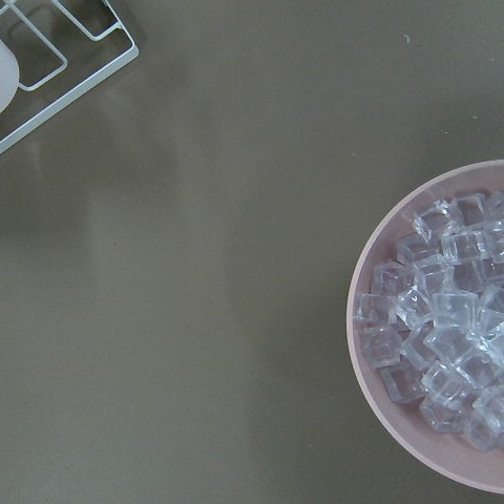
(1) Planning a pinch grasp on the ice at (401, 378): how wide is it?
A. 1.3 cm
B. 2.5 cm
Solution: B.
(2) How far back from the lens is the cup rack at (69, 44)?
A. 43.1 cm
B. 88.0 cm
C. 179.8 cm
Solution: A.
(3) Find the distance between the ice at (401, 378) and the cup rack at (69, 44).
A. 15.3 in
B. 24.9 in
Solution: A.
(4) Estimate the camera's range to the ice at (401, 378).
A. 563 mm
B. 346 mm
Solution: B.
